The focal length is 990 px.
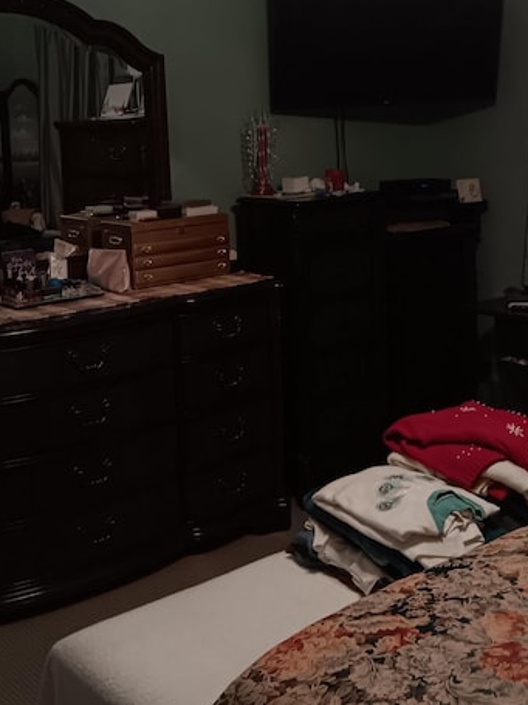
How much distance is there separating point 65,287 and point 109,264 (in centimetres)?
19

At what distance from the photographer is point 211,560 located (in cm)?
349

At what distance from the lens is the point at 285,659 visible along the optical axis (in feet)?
5.22

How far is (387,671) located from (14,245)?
2274 mm

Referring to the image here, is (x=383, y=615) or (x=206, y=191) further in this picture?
(x=206, y=191)

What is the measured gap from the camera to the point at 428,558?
212 cm

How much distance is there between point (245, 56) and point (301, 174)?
1.86 feet

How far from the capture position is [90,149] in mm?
3485

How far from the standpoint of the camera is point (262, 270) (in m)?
3.92

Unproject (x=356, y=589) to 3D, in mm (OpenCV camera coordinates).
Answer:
(195, 496, 2168)

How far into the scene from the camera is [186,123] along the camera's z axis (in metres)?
3.81

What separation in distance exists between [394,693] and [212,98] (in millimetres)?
2871

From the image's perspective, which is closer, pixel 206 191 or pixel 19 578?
pixel 19 578

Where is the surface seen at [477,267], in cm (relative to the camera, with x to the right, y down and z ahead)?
(100, -40, 467)

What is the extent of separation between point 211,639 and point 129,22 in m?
2.40

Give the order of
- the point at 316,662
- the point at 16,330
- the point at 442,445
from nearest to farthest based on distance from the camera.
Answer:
the point at 316,662 < the point at 442,445 < the point at 16,330

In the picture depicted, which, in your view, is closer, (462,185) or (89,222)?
(89,222)

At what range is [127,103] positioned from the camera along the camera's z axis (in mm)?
3553

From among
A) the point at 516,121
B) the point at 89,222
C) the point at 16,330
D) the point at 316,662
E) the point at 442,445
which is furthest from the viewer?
the point at 516,121

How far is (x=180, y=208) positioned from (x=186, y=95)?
538 mm

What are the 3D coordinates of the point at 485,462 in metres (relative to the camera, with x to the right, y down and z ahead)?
(0.50, 0.24, 2.30)

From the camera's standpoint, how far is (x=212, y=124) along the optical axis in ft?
12.8

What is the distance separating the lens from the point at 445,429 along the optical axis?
242 cm
